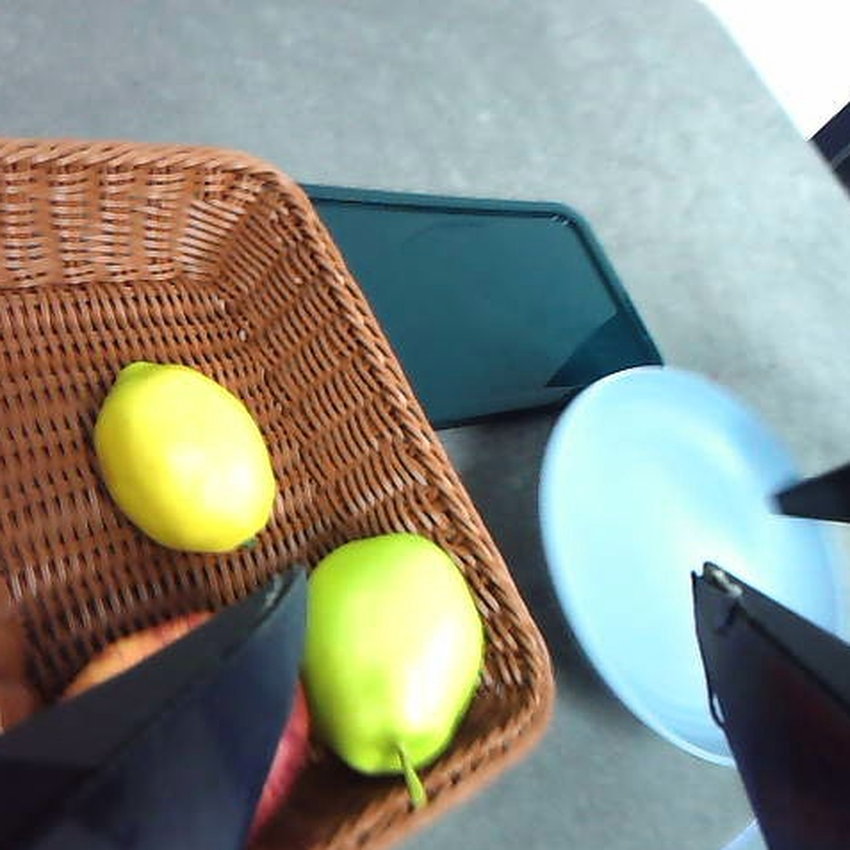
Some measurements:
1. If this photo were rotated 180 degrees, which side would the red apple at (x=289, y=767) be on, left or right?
right
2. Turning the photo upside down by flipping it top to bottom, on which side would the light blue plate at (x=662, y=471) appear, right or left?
right
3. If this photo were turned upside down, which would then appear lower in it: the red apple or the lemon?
the lemon
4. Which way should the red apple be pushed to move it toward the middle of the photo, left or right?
right
